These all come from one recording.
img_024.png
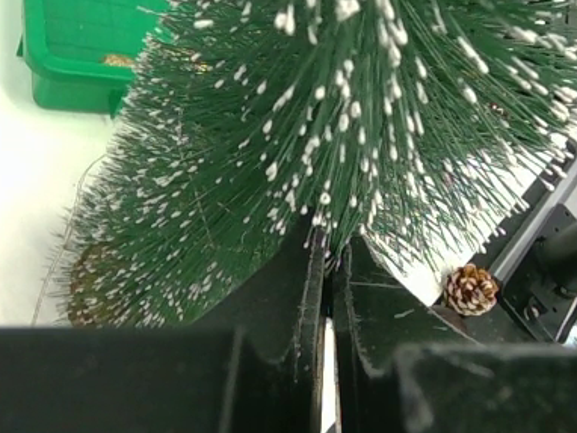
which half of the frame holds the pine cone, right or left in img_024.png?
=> Right
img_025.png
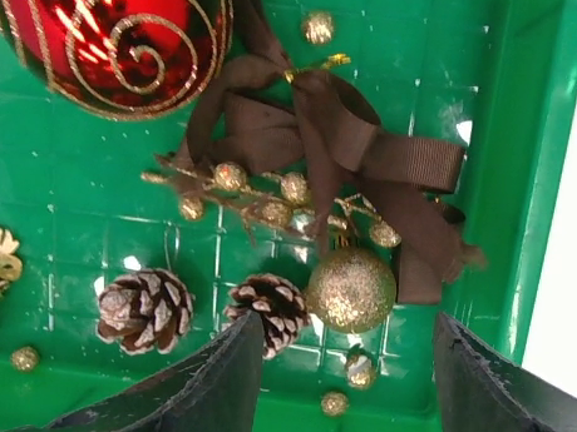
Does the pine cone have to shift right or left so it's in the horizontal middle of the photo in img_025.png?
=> Right
